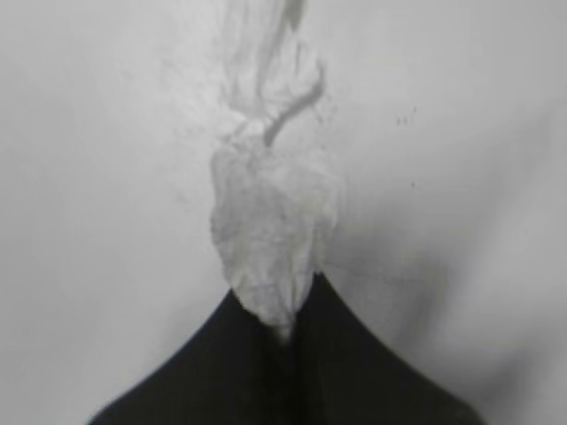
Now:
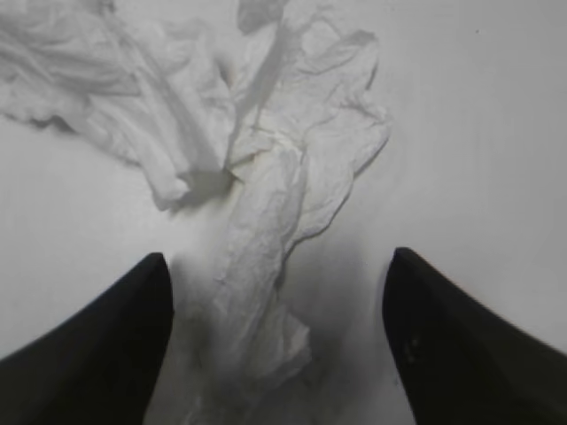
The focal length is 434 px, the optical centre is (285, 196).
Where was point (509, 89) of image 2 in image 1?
out of view
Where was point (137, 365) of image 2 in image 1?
on the gripper
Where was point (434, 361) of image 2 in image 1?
on the gripper
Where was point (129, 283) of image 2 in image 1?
on the gripper
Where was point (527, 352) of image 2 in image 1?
on the gripper
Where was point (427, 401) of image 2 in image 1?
on the gripper
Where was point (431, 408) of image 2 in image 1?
on the gripper
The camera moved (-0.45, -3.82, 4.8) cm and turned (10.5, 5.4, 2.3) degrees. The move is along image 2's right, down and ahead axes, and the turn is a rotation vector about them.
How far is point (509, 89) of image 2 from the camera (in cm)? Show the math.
Same point in image 1: out of view, so can't triangulate
Depth ≈ 14.0 cm
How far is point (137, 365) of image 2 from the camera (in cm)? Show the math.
Same point in image 1: it moves with the camera, so can't triangulate
Depth ≈ 9.5 cm
